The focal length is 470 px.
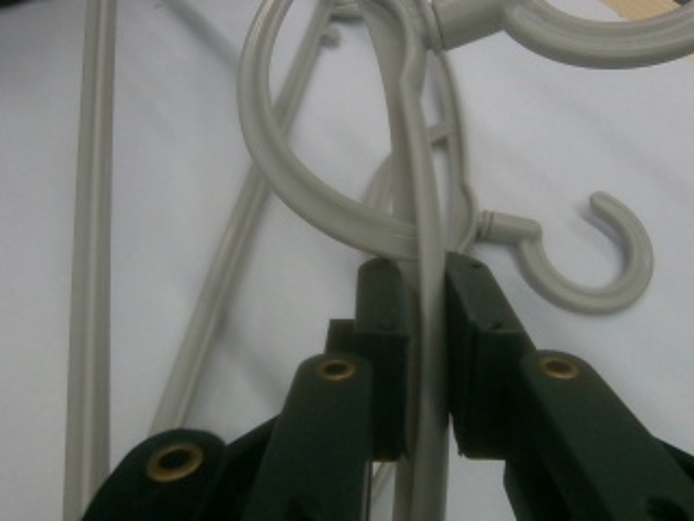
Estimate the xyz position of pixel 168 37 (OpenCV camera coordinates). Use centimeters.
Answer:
(-10.0, -12.6, 27.1)

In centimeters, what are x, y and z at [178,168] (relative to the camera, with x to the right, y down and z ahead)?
(-7.9, -4.4, 22.9)

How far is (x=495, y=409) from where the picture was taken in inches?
2.82

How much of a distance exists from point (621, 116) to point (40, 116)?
0.31 meters

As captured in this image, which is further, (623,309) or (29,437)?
(623,309)

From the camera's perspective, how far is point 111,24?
27.3 centimetres

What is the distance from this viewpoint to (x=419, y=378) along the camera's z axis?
87 millimetres

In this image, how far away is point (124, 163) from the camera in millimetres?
228

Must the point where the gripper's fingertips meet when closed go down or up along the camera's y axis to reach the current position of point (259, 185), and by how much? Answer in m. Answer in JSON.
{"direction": "up", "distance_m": 0.042}

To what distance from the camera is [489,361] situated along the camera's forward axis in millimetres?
71

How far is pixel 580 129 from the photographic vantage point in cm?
25.3

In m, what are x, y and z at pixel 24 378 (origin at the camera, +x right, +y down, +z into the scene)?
(-0.119, 0.044, 0.181)

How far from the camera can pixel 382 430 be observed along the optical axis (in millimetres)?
72

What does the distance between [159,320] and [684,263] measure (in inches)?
9.38

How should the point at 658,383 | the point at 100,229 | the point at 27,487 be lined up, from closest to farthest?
the point at 27,487 → the point at 658,383 → the point at 100,229

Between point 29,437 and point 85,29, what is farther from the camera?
point 85,29

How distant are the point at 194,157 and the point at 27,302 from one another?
0.307ft

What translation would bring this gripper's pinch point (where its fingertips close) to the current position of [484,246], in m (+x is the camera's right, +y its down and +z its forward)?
(0.048, -0.013, 0.103)

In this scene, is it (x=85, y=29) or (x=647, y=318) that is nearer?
(x=647, y=318)

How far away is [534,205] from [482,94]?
76 millimetres

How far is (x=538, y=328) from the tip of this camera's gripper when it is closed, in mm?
111

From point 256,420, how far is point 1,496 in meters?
0.09

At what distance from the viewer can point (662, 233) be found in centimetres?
22.3

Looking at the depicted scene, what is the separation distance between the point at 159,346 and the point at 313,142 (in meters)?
0.12

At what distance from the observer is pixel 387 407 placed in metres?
0.07

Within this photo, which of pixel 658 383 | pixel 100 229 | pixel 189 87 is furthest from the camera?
pixel 189 87

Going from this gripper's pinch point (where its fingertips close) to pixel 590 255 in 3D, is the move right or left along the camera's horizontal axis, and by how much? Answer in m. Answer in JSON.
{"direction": "right", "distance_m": 0.100}
